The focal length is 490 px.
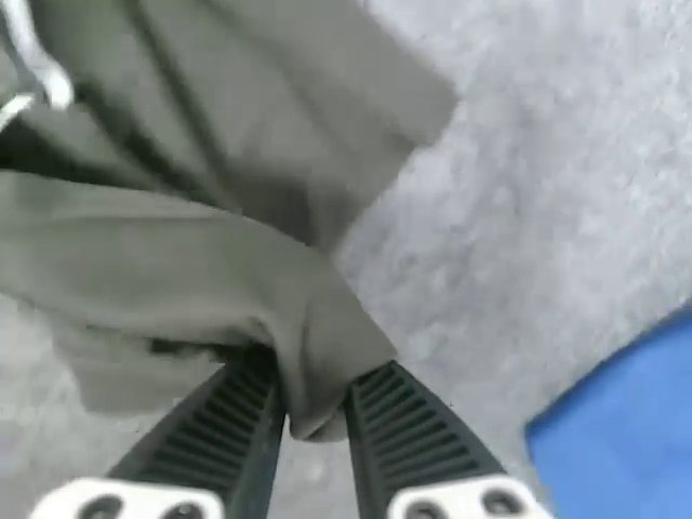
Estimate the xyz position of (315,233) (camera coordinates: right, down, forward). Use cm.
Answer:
(-1.0, -0.9, 19.2)

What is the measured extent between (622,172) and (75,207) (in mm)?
241

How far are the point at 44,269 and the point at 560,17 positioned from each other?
0.765ft

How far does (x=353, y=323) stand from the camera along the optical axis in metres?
0.126

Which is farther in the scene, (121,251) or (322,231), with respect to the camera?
(322,231)

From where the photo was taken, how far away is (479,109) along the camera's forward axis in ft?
0.728

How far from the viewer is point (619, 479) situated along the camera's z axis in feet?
0.799

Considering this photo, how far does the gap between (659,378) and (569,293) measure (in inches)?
2.47

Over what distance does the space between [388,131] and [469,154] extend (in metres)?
0.048

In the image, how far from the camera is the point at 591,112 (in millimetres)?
236

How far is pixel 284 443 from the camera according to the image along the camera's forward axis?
0.218m

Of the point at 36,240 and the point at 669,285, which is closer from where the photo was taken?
the point at 36,240

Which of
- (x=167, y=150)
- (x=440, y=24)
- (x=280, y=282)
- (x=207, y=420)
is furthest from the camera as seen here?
(x=440, y=24)

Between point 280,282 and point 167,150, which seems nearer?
point 280,282

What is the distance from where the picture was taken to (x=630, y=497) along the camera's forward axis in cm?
24.5

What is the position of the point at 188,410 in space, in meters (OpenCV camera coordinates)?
(-0.029, 0.030, 0.095)

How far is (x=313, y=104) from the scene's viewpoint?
183 mm

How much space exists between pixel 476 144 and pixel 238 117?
109 millimetres

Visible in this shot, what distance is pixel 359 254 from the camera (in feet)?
0.709

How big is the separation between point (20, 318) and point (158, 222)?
0.091 m

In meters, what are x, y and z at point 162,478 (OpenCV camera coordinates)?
(-0.028, 0.035, 0.078)

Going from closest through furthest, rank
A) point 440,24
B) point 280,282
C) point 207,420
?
point 207,420 < point 280,282 < point 440,24

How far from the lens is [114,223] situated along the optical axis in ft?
0.453
